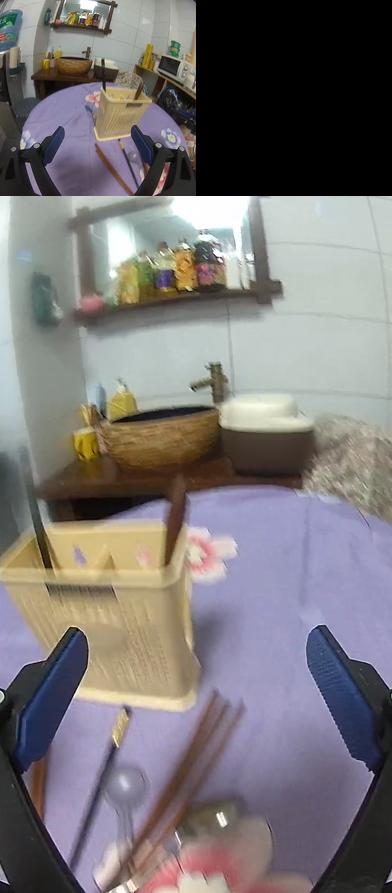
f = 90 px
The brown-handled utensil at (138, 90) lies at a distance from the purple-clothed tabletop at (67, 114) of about 28 centimeters.
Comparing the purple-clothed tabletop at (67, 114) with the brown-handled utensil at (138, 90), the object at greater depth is the purple-clothed tabletop.
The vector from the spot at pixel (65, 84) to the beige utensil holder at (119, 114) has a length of 103 centimeters.
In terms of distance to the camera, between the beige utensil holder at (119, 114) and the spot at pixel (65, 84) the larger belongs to the spot at pixel (65, 84).
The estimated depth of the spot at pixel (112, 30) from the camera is 100 centimeters.
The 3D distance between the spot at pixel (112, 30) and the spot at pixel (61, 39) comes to 68 centimeters.
